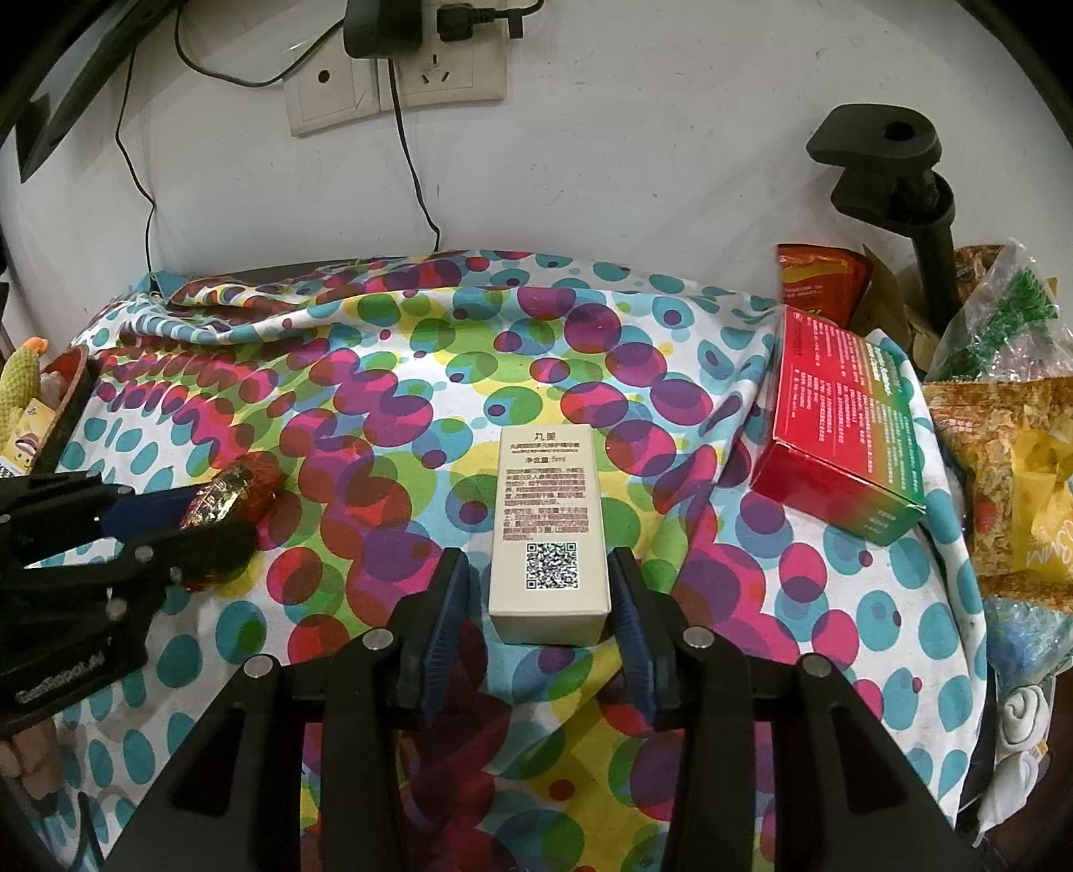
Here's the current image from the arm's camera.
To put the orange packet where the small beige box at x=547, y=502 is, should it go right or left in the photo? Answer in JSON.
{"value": "left"}
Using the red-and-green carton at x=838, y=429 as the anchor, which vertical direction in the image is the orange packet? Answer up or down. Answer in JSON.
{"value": "up"}
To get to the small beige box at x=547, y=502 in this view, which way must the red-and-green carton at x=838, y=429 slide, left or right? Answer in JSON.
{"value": "left"}
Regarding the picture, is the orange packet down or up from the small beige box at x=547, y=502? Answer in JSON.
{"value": "up"}
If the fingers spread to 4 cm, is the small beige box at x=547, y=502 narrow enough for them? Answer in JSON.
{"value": true}
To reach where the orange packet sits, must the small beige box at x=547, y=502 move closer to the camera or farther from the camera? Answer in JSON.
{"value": "farther"}
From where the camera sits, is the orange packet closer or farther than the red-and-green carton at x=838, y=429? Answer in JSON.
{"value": "farther"}
